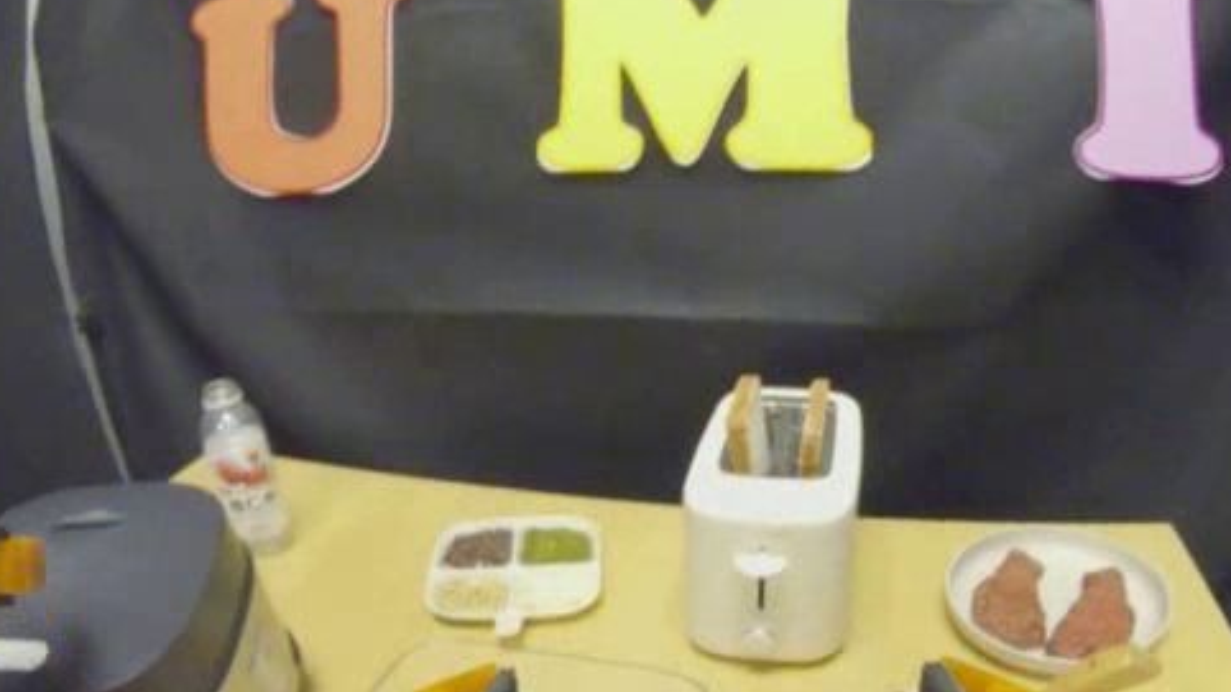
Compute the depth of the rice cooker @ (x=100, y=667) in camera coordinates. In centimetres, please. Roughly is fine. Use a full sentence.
The rice cooker @ (x=100, y=667) is at a depth of 31 centimetres.
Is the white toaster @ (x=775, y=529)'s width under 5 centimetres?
no
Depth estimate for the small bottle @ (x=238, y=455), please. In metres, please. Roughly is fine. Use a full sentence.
From the viewpoint of this photo, the small bottle @ (x=238, y=455) is 0.69 metres away.
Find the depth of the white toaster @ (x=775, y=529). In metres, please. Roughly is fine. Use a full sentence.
Looking through the camera, the white toaster @ (x=775, y=529) is about 0.57 metres away.
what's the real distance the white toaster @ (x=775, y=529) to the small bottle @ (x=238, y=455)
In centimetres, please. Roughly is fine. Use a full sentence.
In the real scene, the white toaster @ (x=775, y=529) and the small bottle @ (x=238, y=455) are separated by 51 centimetres, point to point.
